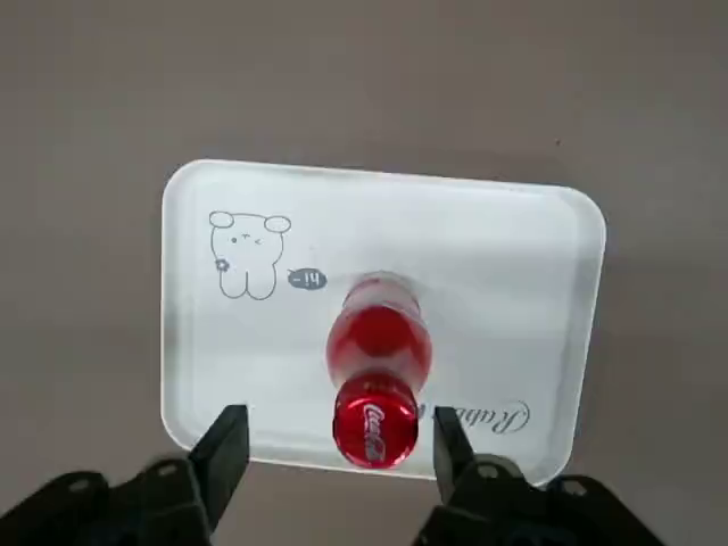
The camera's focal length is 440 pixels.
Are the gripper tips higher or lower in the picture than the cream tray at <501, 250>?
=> lower
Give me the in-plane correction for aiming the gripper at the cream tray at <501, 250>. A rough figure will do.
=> 101 millimetres right / 51 millimetres up
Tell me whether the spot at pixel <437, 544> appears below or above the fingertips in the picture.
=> below
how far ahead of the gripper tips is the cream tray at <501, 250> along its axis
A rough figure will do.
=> 164 millimetres
